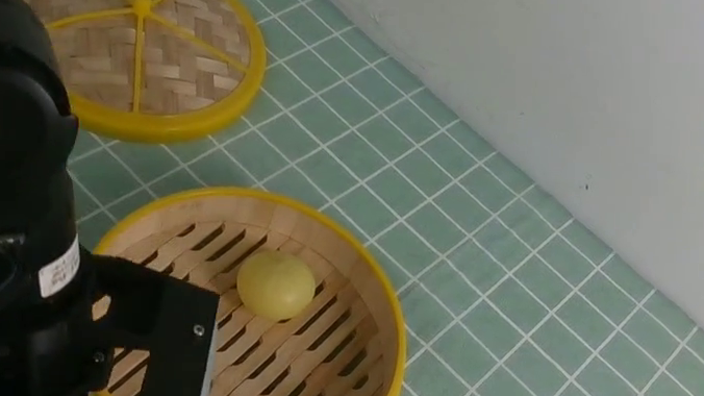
[INFO] width of the yellow bun located at (277, 281): 5.1 cm
[INFO] distance camera to the yellow bun located at (277, 281): 65.5 cm
